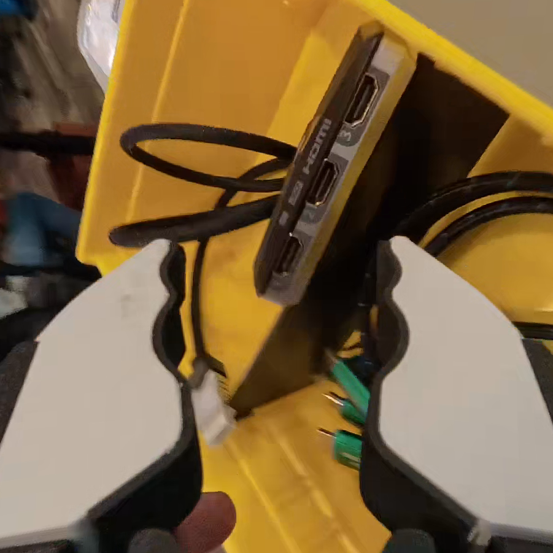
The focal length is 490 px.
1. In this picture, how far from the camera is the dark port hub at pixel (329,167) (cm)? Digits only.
15
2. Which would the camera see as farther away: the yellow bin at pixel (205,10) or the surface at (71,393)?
yellow bin at pixel (205,10)
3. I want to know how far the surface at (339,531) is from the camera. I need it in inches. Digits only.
9
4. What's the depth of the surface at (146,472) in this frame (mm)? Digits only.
68
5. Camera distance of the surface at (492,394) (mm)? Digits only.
79
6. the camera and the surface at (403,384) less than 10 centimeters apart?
yes
